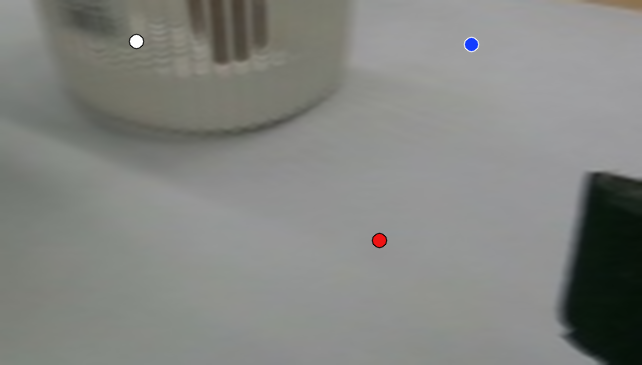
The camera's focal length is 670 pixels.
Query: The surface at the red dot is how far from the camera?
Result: 0.237 m.
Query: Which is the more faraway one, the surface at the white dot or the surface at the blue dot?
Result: The surface at the blue dot.
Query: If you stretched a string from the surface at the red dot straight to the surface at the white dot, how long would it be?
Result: 0.118 m.
